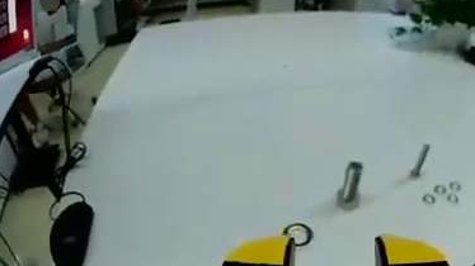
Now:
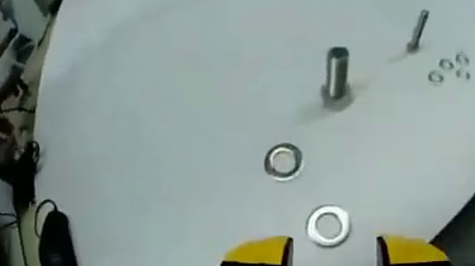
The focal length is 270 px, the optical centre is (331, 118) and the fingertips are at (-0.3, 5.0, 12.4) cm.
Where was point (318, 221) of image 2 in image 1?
out of view
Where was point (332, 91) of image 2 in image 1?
[345, 195]
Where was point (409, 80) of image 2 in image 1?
[408, 199]
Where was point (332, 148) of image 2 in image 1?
[338, 237]
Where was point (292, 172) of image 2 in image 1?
[303, 244]
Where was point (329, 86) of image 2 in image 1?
[344, 191]
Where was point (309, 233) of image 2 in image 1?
out of view
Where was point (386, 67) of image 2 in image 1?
[390, 186]
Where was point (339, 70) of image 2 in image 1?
[354, 179]
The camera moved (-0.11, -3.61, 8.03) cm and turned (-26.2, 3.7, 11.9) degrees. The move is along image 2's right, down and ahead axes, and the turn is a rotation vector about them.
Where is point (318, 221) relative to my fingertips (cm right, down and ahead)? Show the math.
In image 1: out of view, so can't triangulate
Depth ≈ 21.6 cm
Right of the camera ≈ -1.1 cm
Down from the camera ≈ 8.7 cm
Offset = (right, down, depth) - fingertips = (-1.1, 8.7, 21.6) - (-0.3, 5.0, 12.4) = (-0.8, 3.7, 9.2) cm
Between the fingers? no
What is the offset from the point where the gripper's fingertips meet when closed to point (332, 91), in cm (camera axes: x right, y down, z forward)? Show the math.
In image 1: (345, 195)
Lens distortion: too large to triangulate
Depth ≈ 25.4 cm
Right of the camera = (x - centre x) × depth / focal length = (332 - 331) × 25.4 / 270 = 0.1 cm
Down from the camera = (y - centre y) × depth / focal length = (91 - 118) × 25.4 / 270 = -2.5 cm
Offset = (right, down, depth) - fingertips = (0.1, -2.5, 25.4) - (-0.3, 5.0, 12.4) = (0.4, -7.5, 13.0) cm
Between the fingers? no
